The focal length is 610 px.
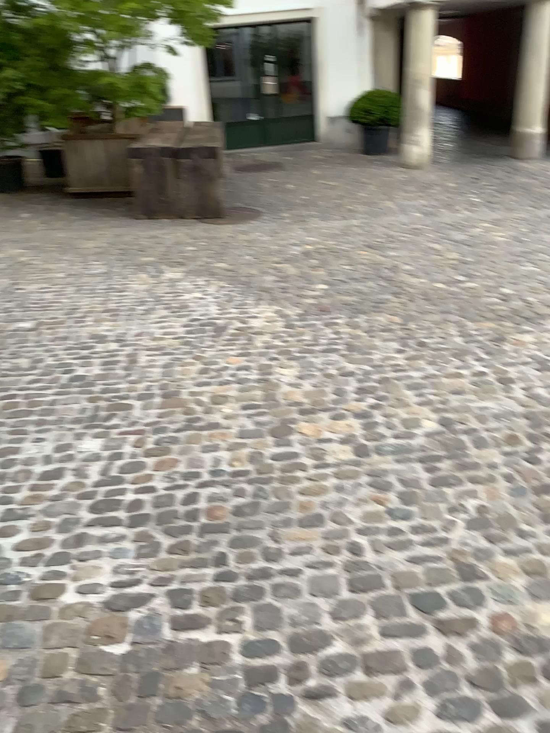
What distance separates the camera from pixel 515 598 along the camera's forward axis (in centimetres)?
183

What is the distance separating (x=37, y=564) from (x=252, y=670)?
847 mm

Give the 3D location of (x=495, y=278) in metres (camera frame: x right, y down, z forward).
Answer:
(1.61, -0.64, 4.50)

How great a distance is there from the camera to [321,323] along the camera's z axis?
3.81 metres

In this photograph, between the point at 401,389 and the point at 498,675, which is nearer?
the point at 498,675

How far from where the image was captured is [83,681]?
1.65 m

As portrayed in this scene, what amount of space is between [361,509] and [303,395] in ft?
2.92

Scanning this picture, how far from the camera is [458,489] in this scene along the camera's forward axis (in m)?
2.31

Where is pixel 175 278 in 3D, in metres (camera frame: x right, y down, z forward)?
(-0.79, -0.67, 4.75)

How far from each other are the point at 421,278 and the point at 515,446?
2.21m

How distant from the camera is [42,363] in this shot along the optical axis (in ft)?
11.3

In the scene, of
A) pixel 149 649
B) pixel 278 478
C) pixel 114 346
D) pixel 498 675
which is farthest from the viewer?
pixel 114 346

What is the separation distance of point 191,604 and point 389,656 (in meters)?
0.61

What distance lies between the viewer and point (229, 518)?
2221 mm

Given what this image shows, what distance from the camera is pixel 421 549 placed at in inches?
80.0

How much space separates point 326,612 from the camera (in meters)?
1.82

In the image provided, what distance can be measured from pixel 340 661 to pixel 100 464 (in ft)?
4.35

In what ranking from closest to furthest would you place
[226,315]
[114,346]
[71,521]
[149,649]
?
[149,649], [71,521], [114,346], [226,315]

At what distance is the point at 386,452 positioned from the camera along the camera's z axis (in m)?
2.55

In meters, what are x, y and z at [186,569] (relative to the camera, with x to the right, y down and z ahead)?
(-0.29, 0.67, 2.00)

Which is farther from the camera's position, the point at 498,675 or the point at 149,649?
the point at 149,649

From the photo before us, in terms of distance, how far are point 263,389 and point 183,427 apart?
1.61 feet

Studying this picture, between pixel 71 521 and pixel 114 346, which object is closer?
pixel 71 521
